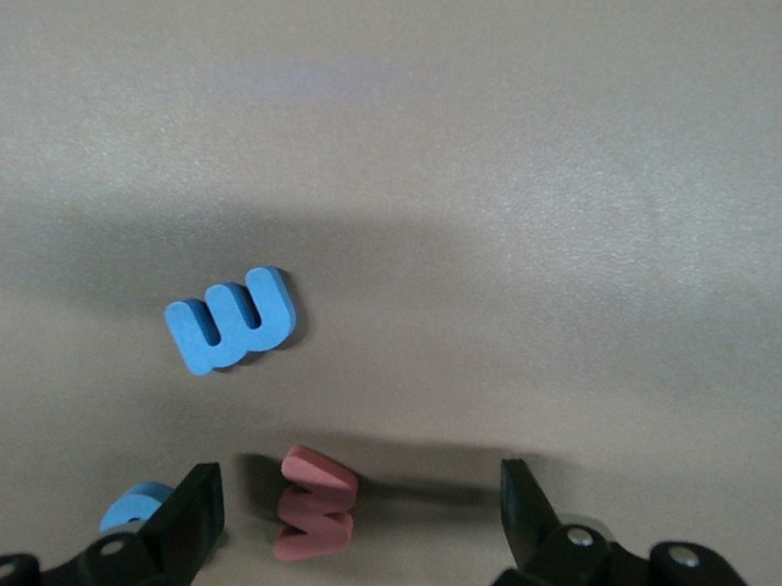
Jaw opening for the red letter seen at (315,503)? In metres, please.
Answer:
0.023
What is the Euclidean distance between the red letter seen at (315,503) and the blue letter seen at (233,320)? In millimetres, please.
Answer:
63
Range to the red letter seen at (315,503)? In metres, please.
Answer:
0.148
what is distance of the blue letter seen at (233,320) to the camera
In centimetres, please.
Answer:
14.1
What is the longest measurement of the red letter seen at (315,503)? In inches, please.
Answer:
1.3
